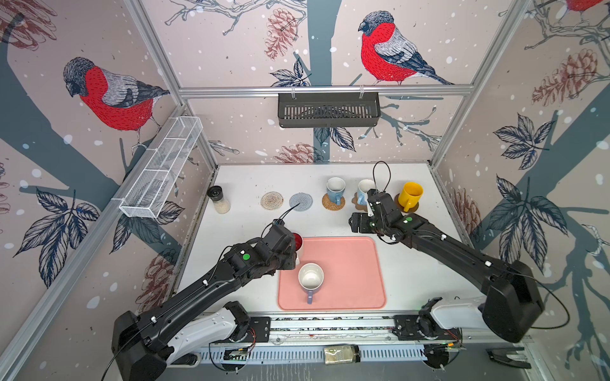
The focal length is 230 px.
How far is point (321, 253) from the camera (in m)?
0.908
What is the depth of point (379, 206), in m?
0.649
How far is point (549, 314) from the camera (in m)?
0.659
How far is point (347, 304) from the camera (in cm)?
79.2
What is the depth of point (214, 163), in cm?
125.5
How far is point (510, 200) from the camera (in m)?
0.775
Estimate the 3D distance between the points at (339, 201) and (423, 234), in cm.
44.7
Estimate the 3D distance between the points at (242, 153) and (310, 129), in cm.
39.4
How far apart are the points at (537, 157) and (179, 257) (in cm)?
130.1
